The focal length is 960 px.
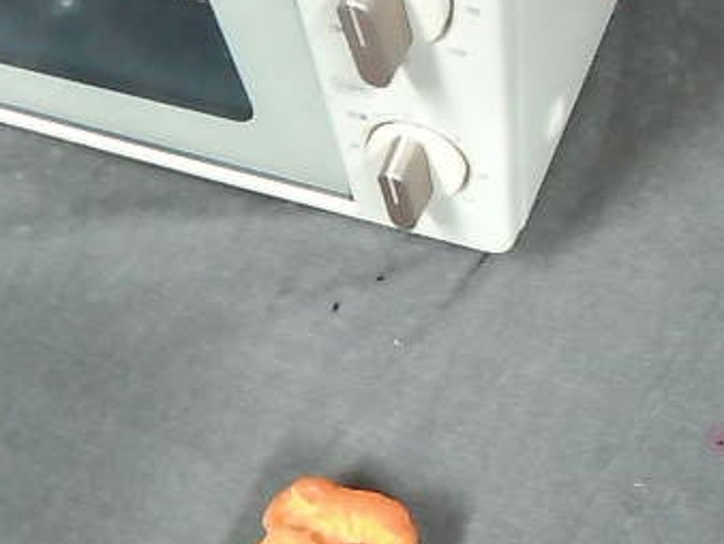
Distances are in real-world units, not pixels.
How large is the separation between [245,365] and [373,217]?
0.265ft

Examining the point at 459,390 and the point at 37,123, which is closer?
the point at 459,390

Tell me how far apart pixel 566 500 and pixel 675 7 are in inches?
9.30

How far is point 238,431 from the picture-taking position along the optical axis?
382mm

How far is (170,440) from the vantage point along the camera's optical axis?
384 millimetres

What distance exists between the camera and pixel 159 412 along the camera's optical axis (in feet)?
1.28

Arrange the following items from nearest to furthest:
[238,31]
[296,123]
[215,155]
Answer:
1. [238,31]
2. [296,123]
3. [215,155]

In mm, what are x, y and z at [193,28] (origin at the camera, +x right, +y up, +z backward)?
(-58, 83, -336)

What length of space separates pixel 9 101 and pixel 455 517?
27.6 cm

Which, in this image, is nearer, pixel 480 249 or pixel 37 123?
pixel 480 249

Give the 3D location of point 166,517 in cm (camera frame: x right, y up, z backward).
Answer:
(-7.6, -9.6, -36.8)

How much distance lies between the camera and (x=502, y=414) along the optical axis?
0.37 metres

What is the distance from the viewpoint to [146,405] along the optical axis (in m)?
0.39

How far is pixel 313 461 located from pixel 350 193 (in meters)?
0.11

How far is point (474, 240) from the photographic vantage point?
372 millimetres

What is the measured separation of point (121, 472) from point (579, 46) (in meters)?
0.24

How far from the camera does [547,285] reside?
15.54 inches

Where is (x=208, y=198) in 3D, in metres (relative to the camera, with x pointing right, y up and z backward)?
(-0.070, 0.034, -0.443)

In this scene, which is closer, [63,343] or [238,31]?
[238,31]

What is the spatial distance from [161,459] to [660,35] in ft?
0.94

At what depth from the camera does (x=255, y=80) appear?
34.2 cm

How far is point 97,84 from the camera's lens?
40.1 centimetres

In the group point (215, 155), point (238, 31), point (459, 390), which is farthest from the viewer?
point (215, 155)
